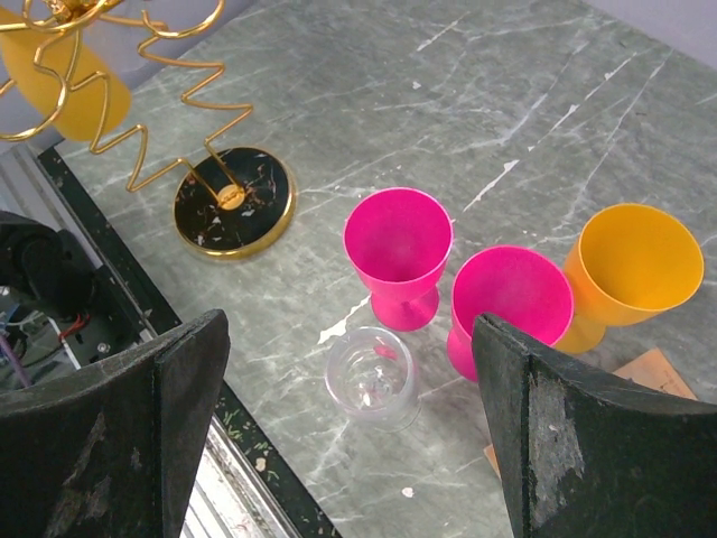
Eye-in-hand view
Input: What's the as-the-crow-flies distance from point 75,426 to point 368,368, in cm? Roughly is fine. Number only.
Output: 26
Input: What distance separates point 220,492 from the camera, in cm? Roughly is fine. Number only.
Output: 44
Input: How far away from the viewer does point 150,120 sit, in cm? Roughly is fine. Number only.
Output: 64
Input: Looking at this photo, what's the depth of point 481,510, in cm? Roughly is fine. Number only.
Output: 40
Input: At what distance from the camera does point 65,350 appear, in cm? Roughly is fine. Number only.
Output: 51
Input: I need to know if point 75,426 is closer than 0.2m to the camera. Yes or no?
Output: yes
